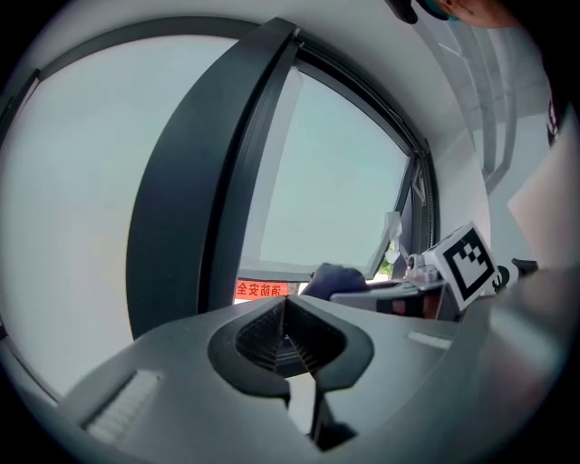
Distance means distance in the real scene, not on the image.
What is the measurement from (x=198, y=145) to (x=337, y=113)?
54.8cm

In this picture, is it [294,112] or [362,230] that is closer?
[294,112]

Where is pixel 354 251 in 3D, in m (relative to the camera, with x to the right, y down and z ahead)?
(0.344, 0.108, 0.649)

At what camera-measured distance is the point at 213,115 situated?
0.106 metres

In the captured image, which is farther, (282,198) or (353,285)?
(282,198)

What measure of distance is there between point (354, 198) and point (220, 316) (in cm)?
61.6

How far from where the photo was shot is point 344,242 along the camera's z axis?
1.986ft

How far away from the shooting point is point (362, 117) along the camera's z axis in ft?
1.454

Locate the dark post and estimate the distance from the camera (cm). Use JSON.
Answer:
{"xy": [191, 209], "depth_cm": 10.9}

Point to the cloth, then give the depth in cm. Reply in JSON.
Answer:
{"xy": [334, 276], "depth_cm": 16.3}

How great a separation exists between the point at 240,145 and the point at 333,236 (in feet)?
1.696

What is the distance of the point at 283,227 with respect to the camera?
0.480 metres

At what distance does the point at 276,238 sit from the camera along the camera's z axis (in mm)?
485

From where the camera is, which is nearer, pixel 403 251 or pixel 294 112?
pixel 294 112

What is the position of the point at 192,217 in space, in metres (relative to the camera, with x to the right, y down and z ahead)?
(-0.085, -0.012, 0.109)

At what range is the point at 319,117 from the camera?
395mm

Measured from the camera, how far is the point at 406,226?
24.69 inches

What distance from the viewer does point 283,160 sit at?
0.408 m

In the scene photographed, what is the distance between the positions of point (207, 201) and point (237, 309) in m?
0.095
